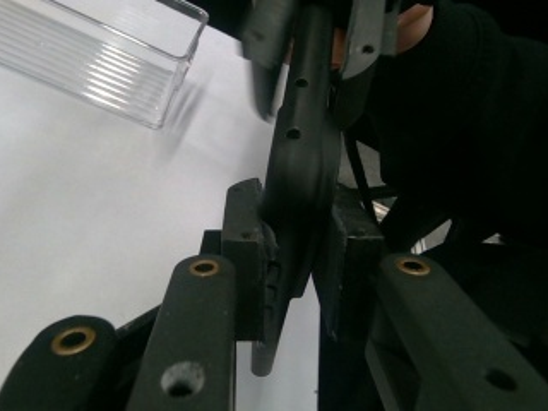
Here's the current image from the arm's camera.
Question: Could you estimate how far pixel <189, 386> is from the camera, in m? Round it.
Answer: About 0.05 m

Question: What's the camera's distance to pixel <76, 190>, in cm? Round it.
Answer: About 25 cm

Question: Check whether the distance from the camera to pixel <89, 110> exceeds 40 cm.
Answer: No

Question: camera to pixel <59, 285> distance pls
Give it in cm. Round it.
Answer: About 21 cm

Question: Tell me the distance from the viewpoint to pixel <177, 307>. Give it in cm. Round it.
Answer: About 6 cm

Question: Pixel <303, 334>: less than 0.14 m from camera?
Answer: No

